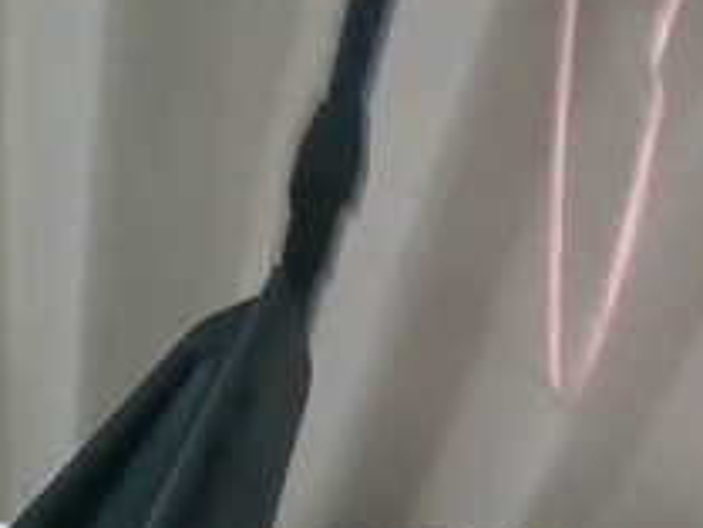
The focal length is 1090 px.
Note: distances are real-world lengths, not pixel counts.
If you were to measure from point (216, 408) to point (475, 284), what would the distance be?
2.241 ft

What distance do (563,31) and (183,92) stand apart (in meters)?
0.27

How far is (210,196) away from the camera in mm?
855

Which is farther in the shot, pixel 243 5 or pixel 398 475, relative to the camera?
pixel 398 475

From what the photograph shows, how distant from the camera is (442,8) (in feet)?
2.37

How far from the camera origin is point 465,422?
3.101ft

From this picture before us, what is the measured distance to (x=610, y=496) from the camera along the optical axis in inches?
38.68

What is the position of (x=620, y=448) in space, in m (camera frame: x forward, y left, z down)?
(0.946, -0.239, 0.165)

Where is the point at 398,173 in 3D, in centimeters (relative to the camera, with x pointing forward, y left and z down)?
(80.4, -3.8, -6.4)

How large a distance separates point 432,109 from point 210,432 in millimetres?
609

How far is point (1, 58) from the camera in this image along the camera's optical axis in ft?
2.67

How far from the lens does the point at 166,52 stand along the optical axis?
794 millimetres

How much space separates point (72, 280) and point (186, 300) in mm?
95

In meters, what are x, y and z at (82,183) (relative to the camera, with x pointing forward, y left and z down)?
(0.886, 0.188, -0.056)

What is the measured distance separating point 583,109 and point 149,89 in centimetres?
29.8

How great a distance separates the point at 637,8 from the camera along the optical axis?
69.8cm

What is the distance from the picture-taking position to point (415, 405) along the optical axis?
95.0cm

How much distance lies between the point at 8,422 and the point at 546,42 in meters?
0.60

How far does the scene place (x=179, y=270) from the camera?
2.991 ft
